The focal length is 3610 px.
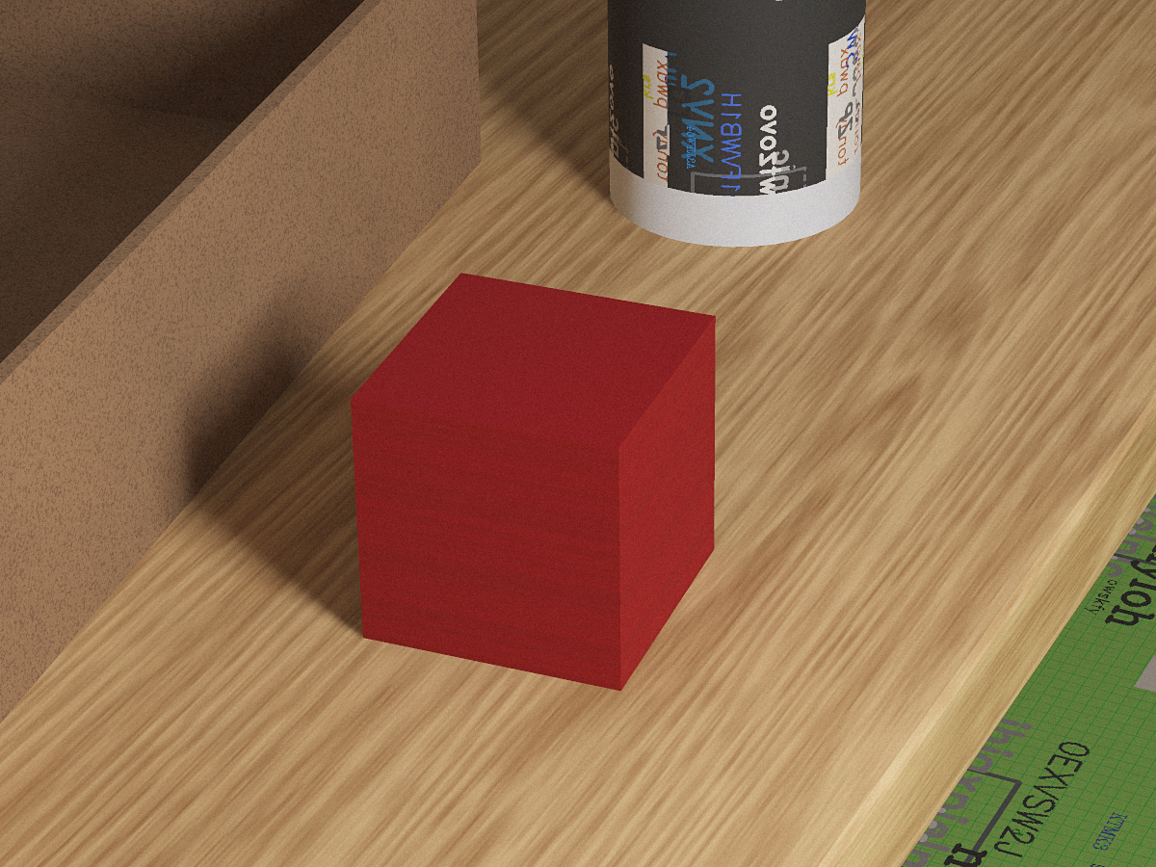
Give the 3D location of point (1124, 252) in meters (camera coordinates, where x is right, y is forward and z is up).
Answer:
(0.144, 0.951, 0.048)

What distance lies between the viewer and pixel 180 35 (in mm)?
1012

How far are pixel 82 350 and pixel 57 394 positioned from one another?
0.013 metres

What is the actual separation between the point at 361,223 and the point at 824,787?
24.3 cm

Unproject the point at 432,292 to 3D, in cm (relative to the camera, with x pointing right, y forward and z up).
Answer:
(-3.8, 93.7, 3.7)

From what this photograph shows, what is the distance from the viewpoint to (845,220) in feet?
3.180

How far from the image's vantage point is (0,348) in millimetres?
908

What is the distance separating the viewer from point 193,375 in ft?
2.751

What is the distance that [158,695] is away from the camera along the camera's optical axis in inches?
30.69

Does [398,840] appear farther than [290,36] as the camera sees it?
No

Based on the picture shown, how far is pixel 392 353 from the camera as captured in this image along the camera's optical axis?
30.86 inches

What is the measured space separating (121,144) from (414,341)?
24.6cm

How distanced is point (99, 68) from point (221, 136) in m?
0.044

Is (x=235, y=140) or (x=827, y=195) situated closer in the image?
(x=235, y=140)

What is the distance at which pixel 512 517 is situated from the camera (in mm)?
766

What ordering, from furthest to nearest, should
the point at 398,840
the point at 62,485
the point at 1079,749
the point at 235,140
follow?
the point at 1079,749
the point at 235,140
the point at 62,485
the point at 398,840

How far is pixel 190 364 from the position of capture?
32.91 inches
